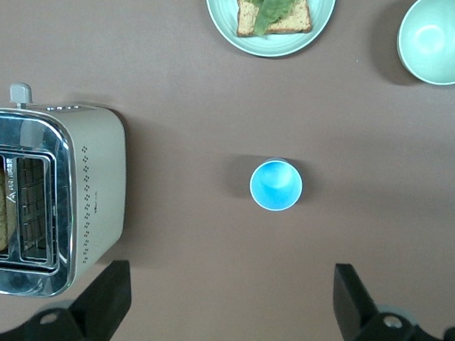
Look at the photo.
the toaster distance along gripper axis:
263 mm
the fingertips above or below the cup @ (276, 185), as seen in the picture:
below
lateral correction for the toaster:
left
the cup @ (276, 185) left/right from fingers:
right: 47 mm
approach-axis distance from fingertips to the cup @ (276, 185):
427 mm
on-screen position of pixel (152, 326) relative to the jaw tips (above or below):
below
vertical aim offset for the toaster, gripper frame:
up: 38 mm
